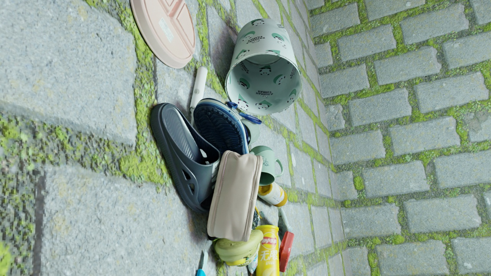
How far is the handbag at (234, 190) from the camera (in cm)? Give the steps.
Edges: (244, 154), (230, 240)
Actual size across the line of sight ≈ 20.9 cm
Size in pixels = √((244 - 230)² + (240 - 154)²) = 87 px
Focal length ≈ 350 px
Distance = focal length × actual size / size in pixels = 350 × 20.9 / 87 = 84.1 cm
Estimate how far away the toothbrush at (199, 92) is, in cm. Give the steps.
Edges: (203, 66), (191, 124)
Actual size across the line of sight ≈ 14.4 cm
Size in pixels = √((203 - 191)² + (124 - 66)²) = 59 px
Distance = focal length × actual size / size in pixels = 350 × 14.4 / 59 = 85.4 cm
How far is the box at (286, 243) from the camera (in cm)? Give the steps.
Edges: (282, 208), (283, 272)
Actual size across the line of sight ≈ 20.5 cm
Size in pixels = √((283 - 282)² + (272 - 208)²) = 64 px
Distance = focal length × actual size / size in pixels = 350 × 20.5 / 64 = 112.1 cm
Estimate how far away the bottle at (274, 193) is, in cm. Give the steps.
Edges: (257, 194), (287, 194)
Actual size across the line of sight ≈ 10.0 cm
Size in pixels = 287 - 257 = 30 px
Distance = focal length × actual size / size in pixels = 350 × 10.0 / 30 = 116.7 cm
